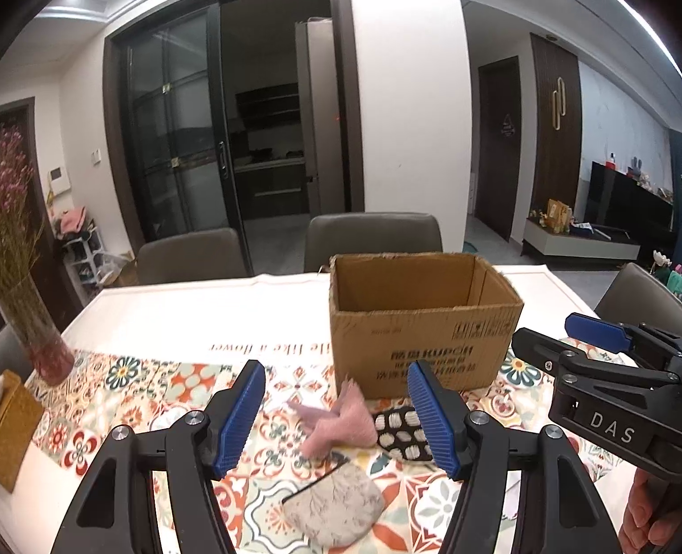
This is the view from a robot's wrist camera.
[request] From the viewpoint of this shot, is the grey floral pouch seen at (335, 510) under 4 in away? Yes or no?
[reply] no
[request] depth check: the open cardboard box seen at (424, 330) vs the point at (234, 435), which is farther
Answer in a sentence.
[reply] Checking the open cardboard box seen at (424, 330) against the point at (234, 435), the farther from the camera turns out to be the open cardboard box seen at (424, 330).
[request] Tell me the distance from the viewpoint to the pink fuzzy cloth seen at (340, 421). (Unit: inches) Answer in a sentence.
[reply] The range from the camera to the pink fuzzy cloth seen at (340, 421) is 10.4 in.
[request] Calculate the distance from the pink fuzzy cloth seen at (340, 421) to the point at (434, 512). (Unit: inches) Answer in a sentence.
[reply] Going straight from the pink fuzzy cloth seen at (340, 421) to the point at (434, 512) covers 6.2 in.
[request] i need the depth for the point at (513, 311)
(Unit: inches) Answer in a sentence.
[reply] In this image, the depth of the point at (513, 311) is roughly 10.6 in.
[request] At what distance from the camera does the point at (221, 354) appear? (Unit: inches) Answer in a sentence.
[reply] The image puts the point at (221, 354) at a depth of 17.4 in.
